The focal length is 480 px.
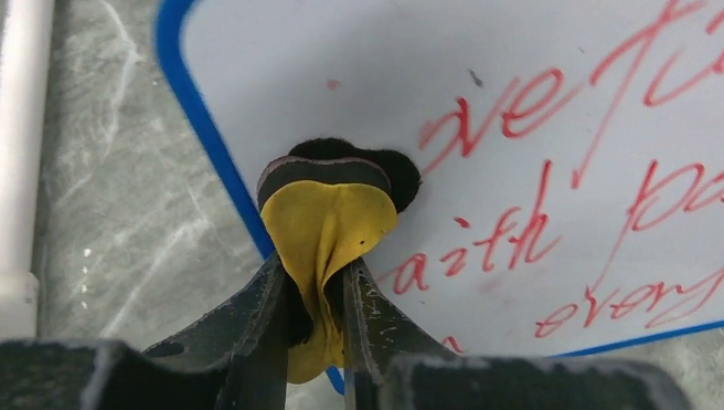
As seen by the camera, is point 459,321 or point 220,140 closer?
point 220,140

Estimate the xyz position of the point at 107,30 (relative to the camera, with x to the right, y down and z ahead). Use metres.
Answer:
(-0.174, -0.119, 0.316)

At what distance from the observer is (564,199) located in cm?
15.7

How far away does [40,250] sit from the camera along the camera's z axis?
257 millimetres

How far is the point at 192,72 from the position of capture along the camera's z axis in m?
0.111

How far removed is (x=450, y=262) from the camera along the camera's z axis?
0.566ft

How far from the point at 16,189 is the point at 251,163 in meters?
0.193

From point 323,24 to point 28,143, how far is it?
23.5 cm

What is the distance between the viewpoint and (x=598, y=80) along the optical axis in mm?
126

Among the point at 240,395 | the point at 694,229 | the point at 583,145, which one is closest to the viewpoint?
the point at 240,395

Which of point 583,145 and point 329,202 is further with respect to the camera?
point 583,145

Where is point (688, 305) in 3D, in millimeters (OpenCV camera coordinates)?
(145, 45, 216)

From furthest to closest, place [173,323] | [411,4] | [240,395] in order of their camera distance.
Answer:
[173,323], [411,4], [240,395]

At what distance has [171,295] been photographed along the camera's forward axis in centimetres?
25.3

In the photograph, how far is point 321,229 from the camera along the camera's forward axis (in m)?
0.123

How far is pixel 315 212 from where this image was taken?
0.121 metres

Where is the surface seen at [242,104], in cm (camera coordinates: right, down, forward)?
(-3.1, -2.5, 12.0)

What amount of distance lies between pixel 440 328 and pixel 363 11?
0.450 ft

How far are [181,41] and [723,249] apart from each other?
0.205 meters

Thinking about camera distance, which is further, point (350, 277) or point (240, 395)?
point (350, 277)

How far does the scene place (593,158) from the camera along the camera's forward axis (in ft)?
0.476

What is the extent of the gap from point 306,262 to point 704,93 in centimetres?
11.8

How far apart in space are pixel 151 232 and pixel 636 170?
236 millimetres
